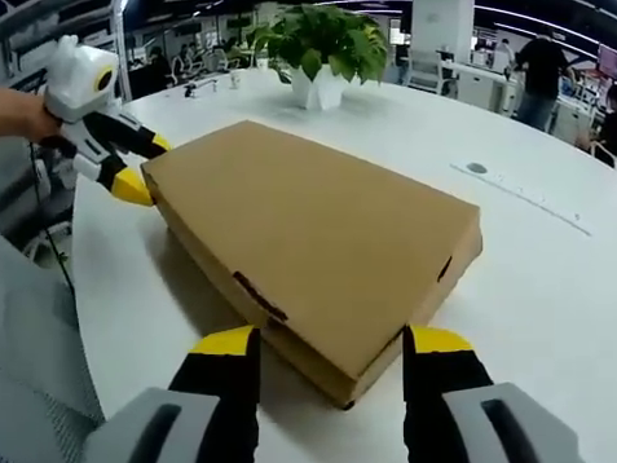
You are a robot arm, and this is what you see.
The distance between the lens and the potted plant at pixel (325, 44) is 52.6 centimetres.
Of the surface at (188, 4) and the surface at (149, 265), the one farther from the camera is the surface at (188, 4).
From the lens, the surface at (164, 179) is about 21.9 centimetres away.
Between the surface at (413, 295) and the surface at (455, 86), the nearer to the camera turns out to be the surface at (413, 295).
